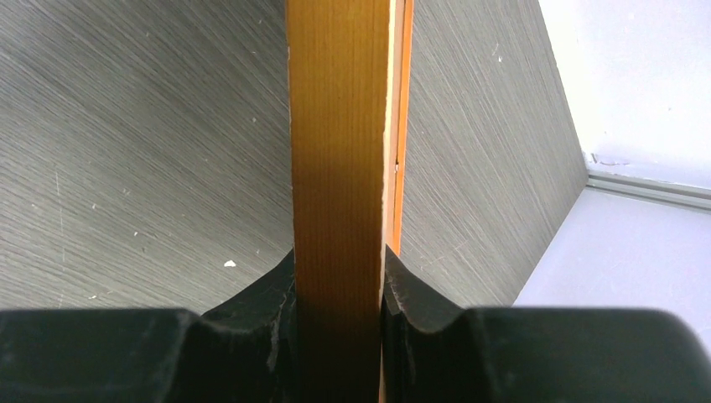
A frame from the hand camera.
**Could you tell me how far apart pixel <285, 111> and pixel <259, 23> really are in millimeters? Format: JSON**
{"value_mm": 73}

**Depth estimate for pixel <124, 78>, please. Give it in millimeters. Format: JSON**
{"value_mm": 250}

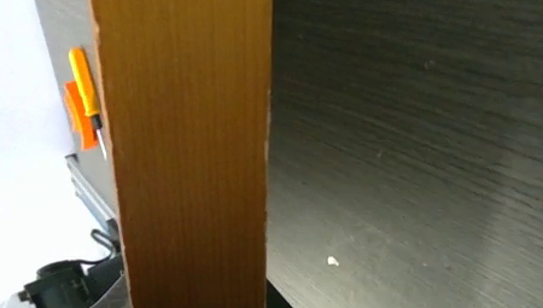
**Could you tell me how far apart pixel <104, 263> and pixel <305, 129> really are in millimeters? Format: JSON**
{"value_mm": 460}

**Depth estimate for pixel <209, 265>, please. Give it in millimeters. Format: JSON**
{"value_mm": 79}

